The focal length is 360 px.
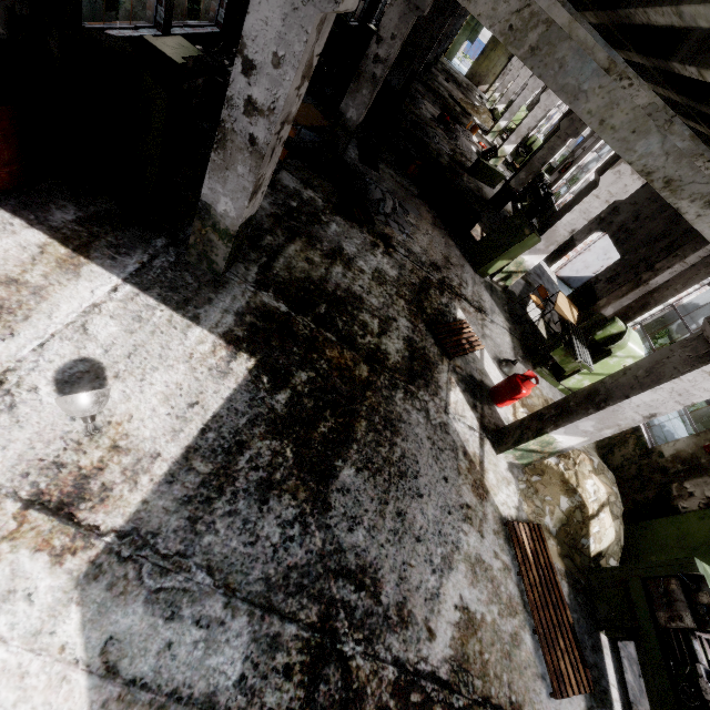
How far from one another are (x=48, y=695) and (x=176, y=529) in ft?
3.97

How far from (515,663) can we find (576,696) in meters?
1.07

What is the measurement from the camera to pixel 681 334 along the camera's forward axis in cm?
1886

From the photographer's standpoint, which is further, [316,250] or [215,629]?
[316,250]

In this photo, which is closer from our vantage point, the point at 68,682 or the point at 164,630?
the point at 68,682

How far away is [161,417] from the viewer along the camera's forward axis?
3771mm

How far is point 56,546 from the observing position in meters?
2.85

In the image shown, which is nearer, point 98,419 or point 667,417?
point 98,419

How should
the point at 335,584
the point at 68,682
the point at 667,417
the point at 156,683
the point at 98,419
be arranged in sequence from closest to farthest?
the point at 68,682, the point at 156,683, the point at 98,419, the point at 335,584, the point at 667,417

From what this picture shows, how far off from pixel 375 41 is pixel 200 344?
7.63 metres

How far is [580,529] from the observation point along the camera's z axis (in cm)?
609

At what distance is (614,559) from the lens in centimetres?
630

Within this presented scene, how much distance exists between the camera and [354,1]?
3.13m

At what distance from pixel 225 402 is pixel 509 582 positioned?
4597mm

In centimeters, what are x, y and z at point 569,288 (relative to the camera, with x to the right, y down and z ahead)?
(886, -273, 1466)

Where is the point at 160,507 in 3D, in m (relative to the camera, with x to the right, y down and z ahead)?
(-1.83, 1.44, 3.34)

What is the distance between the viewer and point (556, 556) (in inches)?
225

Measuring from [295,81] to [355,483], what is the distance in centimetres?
444

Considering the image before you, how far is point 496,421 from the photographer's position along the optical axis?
6.86 meters

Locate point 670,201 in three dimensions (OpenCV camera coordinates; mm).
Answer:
(2935, -1429, 3301)

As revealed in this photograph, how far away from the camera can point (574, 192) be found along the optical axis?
16.5 metres

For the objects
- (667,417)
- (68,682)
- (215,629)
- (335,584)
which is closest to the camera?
(68,682)

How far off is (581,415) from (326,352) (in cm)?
392
